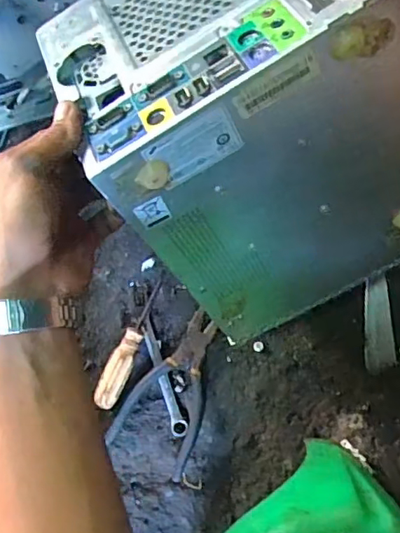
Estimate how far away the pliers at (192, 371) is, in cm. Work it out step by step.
Edge pixels: (202, 309), (176, 483)
True size across the line of sight ≈ 19.7 cm
Size in pixels = √((202 − 176)² + (483 − 309)²) = 176 px
Focal length ≈ 540 px
Depth = focal length × true size ÷ size in pixels = 540 × 19.7 ÷ 176 = 60.4 cm
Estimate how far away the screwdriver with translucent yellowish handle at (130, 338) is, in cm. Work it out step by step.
Edge pixels: (162, 279), (98, 407)
True size across the line of sight ≈ 16.3 cm
Size in pixels = √((162 − 98)² + (407 − 279)²) = 143 px
Depth = focal length × true size ÷ size in pixels = 540 × 16.3 ÷ 143 = 61.6 cm
